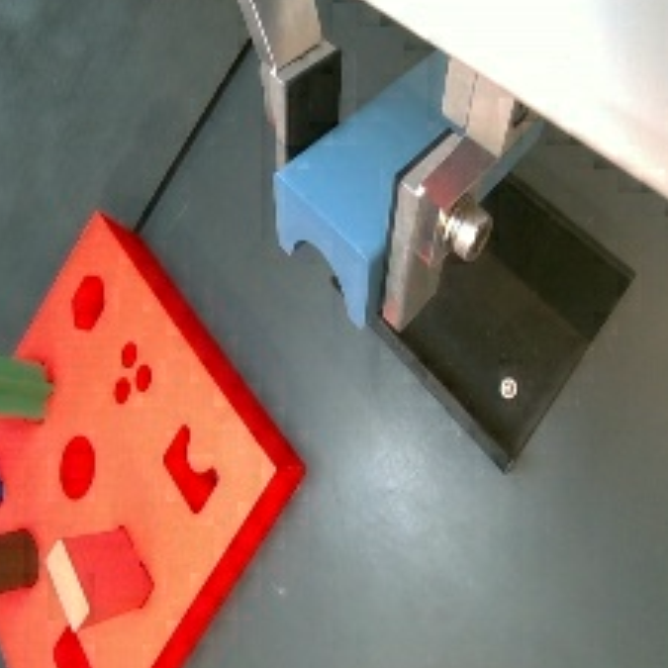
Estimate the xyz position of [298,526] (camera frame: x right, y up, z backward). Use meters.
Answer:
(-0.025, -0.102, -0.327)

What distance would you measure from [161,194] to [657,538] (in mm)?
411

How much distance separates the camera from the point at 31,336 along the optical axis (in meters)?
0.377

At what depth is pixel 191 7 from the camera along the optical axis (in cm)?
38.0

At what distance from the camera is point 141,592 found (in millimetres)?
295

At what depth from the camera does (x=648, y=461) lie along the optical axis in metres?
0.263

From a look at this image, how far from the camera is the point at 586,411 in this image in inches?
10.91

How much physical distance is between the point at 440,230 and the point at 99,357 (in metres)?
0.313

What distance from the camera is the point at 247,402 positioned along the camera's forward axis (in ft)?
1.088

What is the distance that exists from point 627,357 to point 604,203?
0.074 meters

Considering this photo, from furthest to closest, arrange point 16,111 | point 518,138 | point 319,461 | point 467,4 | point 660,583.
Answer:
point 16,111 → point 319,461 → point 660,583 → point 518,138 → point 467,4

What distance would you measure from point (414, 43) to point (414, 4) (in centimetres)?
30.3

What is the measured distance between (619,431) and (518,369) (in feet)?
0.199

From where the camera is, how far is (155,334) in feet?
1.091

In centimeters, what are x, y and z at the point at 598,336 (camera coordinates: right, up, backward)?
(15.9, -0.1, -28.1)

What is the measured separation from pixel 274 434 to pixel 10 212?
0.878ft

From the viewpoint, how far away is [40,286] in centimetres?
40.1

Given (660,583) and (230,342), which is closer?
(660,583)

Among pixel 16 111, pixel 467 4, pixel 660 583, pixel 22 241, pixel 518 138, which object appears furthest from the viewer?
pixel 22 241

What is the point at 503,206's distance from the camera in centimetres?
28.6

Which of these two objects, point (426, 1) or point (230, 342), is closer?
point (426, 1)

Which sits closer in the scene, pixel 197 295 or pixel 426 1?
pixel 426 1

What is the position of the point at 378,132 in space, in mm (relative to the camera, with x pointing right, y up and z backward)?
(15, 50, -153)
